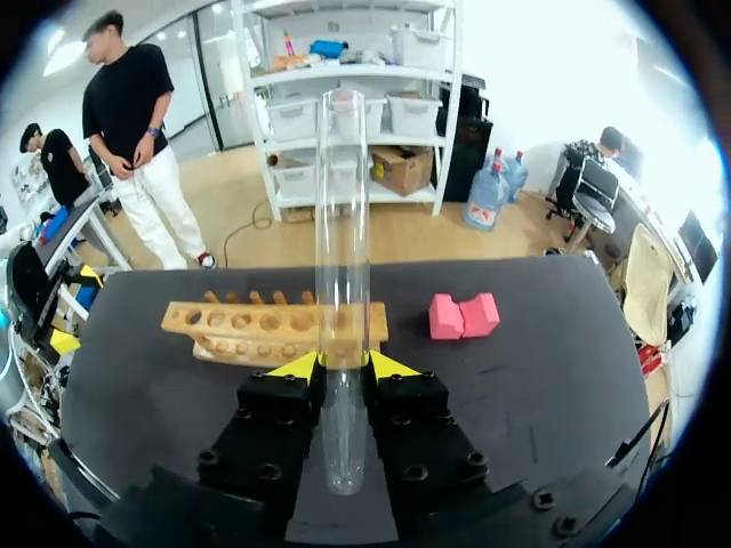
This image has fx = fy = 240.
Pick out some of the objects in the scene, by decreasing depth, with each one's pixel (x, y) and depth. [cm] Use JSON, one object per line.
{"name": "white metal shelf", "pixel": [378, 193], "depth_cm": 155.5}
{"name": "blue water jug", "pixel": [516, 174], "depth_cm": 153.7}
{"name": "white plastic bin", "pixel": [296, 180], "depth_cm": 145.8}
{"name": "cardboard box", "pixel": [404, 170], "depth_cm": 137.1}
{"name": "blue water jug", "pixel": [489, 190], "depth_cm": 132.6}
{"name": "white metal shelf", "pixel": [271, 145], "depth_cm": 122.5}
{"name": "white plastic bin", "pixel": [411, 117], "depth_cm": 111.0}
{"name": "white plastic bin", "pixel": [289, 119], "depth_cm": 110.9}
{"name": "white plastic bin", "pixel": [374, 107], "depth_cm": 103.6}
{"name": "white metal shelf", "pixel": [332, 70], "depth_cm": 91.1}
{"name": "pink block", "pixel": [480, 314], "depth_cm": 26.3}
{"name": "pink block", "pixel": [446, 319], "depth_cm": 26.1}
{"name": "white plastic bin", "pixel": [343, 169], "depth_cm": 9.4}

